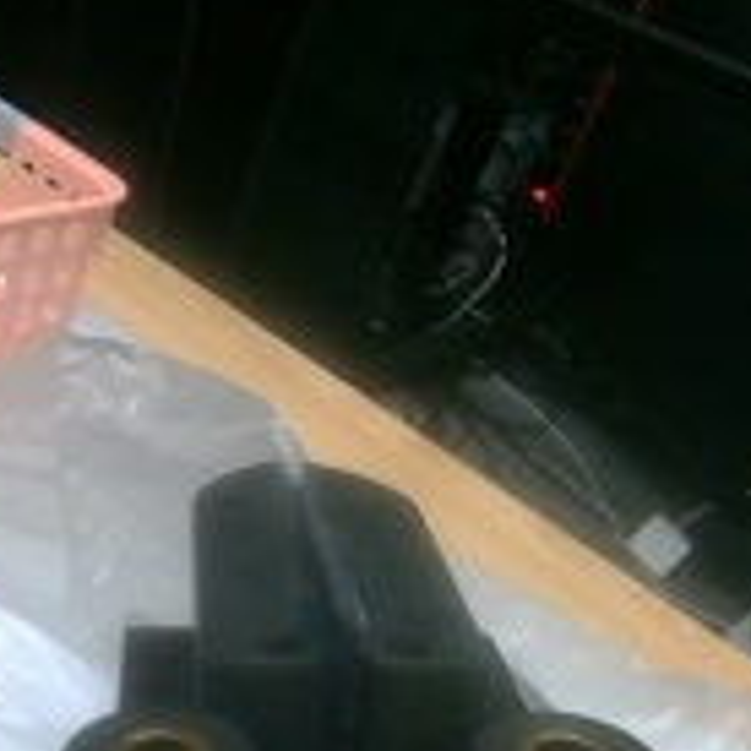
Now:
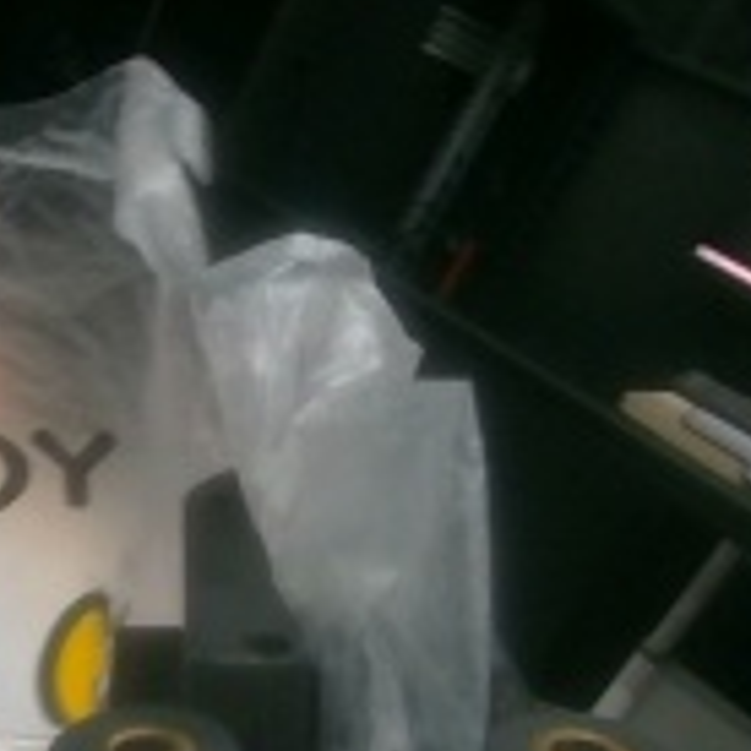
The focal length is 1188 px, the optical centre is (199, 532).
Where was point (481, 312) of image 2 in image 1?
[692, 27]
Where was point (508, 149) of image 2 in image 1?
out of view
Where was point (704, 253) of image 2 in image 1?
out of view
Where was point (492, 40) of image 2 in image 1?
out of view
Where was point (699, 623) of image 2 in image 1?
out of view
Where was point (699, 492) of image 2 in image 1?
out of view
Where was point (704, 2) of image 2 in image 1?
out of view
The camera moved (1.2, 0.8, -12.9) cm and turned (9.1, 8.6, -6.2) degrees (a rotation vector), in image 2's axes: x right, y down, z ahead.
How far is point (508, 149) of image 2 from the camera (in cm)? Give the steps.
Same point in image 1: out of view, so can't triangulate
Estimated depth ≈ 208.7 cm
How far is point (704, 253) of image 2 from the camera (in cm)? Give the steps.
Same point in image 1: out of view, so can't triangulate
Estimated depth ≈ 158.3 cm
